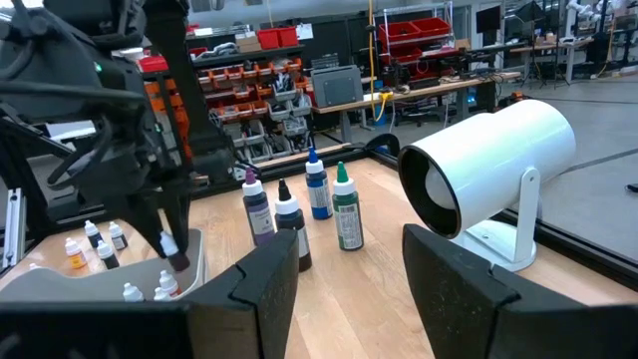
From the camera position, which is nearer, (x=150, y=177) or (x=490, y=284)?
(x=490, y=284)

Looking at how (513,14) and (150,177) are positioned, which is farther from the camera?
(513,14)

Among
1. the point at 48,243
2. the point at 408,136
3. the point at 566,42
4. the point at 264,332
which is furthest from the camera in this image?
the point at 566,42

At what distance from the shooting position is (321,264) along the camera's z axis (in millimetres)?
415

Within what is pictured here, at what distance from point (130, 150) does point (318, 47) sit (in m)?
3.58

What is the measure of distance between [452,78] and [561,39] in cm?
204.0

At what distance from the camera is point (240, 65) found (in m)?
2.24

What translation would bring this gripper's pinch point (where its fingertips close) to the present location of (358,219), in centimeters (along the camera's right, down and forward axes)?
(3.9, 3.3, 31.6)

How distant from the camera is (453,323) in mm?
74

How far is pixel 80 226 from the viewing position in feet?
2.17

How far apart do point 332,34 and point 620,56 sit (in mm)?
3618

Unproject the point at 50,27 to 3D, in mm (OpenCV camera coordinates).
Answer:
(-195, -111, 231)

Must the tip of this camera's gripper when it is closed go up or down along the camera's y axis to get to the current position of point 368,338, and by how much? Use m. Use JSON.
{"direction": "down", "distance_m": 0.126}

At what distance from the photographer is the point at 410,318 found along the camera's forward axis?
30.9cm

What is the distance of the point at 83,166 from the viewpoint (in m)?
0.26

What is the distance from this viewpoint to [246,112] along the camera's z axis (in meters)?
2.34

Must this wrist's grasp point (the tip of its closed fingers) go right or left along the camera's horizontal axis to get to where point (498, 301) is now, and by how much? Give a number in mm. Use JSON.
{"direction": "right", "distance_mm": 22}

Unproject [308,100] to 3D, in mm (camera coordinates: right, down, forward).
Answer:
(-89, -596, 2395)

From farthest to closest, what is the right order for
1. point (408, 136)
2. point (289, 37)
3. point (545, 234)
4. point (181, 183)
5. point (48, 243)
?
point (408, 136), point (289, 37), point (48, 243), point (545, 234), point (181, 183)

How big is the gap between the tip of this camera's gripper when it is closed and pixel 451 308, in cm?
4.1

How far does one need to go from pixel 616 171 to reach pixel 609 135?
950 mm

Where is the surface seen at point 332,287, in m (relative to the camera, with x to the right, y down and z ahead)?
(0.014, 0.123, 0.370)

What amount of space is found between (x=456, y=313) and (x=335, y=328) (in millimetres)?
265

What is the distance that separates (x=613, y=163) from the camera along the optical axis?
2419 mm

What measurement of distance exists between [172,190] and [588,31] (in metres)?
5.34

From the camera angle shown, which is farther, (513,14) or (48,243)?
(513,14)

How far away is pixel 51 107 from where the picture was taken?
0.23 meters
